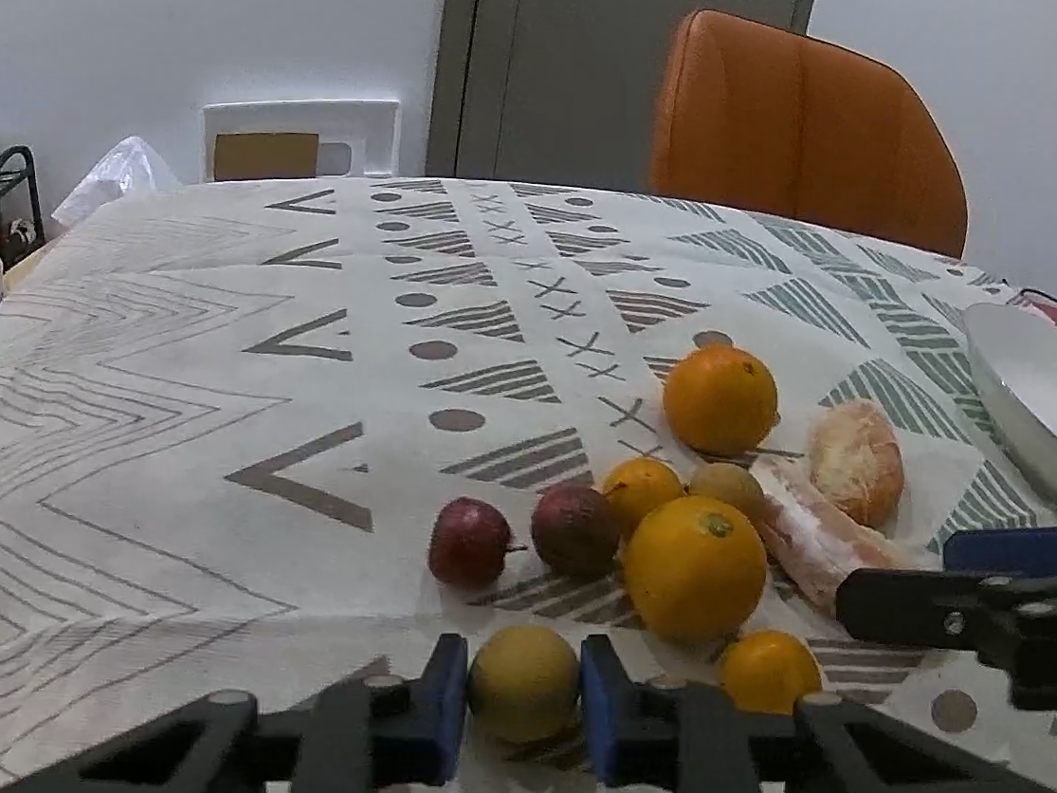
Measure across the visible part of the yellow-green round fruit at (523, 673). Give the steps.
True size ≈ 2.5 cm
Edge pixels: (523, 625), (523, 743)
Apparent size = 743 - 625 = 118 px
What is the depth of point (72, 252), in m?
0.313
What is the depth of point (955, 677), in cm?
18.4
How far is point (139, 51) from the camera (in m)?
1.173
